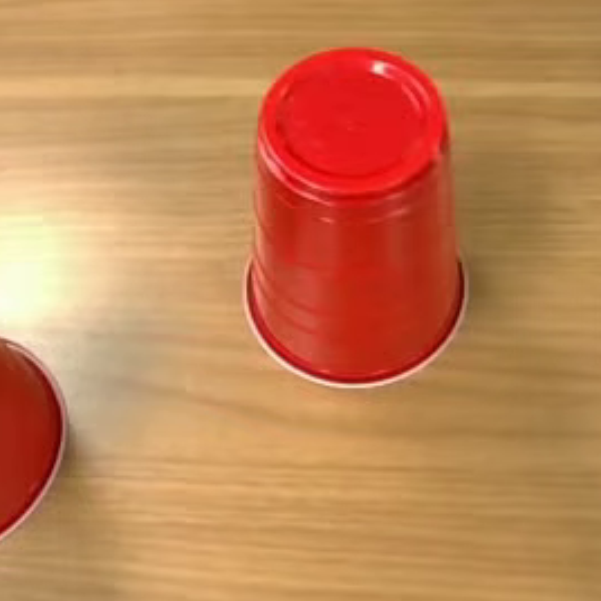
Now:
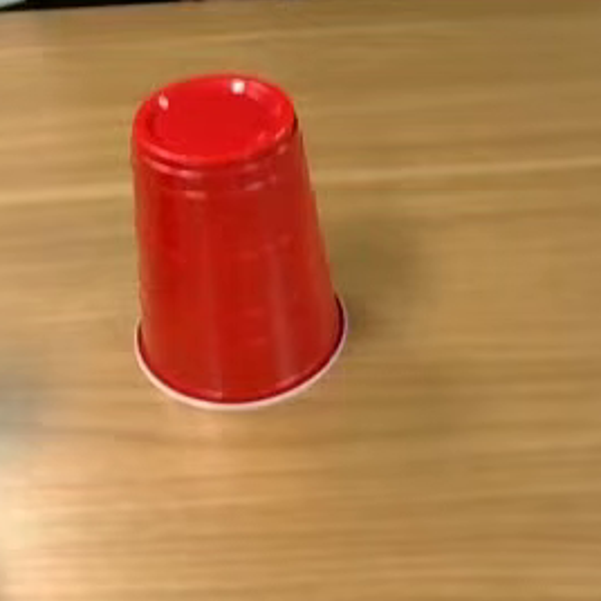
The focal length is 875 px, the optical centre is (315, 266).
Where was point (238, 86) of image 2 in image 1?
[378, 68]
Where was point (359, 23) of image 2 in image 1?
out of view
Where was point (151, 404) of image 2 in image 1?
[268, 374]
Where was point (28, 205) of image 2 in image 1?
[130, 101]
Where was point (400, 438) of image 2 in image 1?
[515, 440]
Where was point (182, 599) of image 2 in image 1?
[291, 597]
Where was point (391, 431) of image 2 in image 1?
[506, 431]
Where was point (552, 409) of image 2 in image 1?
out of view
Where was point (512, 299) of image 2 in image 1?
out of view
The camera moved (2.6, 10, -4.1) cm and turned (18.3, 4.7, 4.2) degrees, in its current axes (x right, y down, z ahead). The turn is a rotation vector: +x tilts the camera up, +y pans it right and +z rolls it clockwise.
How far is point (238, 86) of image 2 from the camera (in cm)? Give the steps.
Match in image 1: (378, 68)
Lens distortion: small
With the camera's turn undone = (378, 68) rotated by (-18.3, -4.7, -4.2) degrees = (301, 350)
Parallax in y = 350 - 86 = 264 px
Pixels from centre = 350 - 266 = 84 px
Depth = (focal length * move down - pixels from centre * move ahead) / parallax = (875 * 10 - 84 * (-4.1)) / 264 = (8750 - (-344.4)) / 264 = 9094.4 / 264 = 34.4 cm
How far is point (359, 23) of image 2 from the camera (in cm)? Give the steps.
Match in image 1: out of view, so can't triangulate
Depth by eye ≈ 62.3 cm
